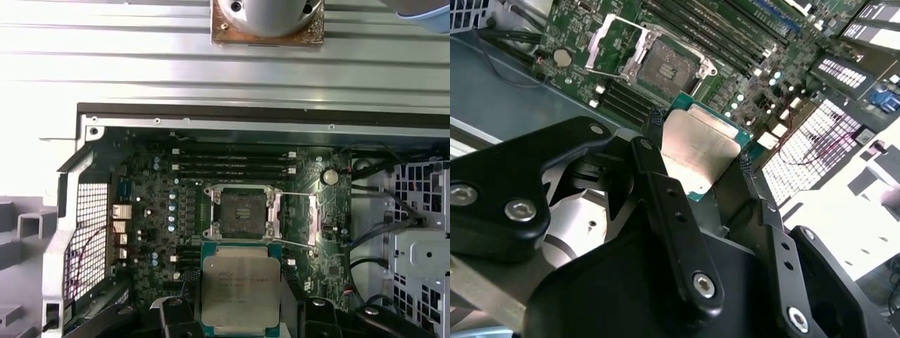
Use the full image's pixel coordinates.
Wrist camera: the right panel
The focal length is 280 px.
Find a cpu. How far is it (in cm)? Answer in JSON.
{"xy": [697, 149], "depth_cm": 14.6}
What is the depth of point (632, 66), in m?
0.324
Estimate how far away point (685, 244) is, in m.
0.070
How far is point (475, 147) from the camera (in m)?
0.223
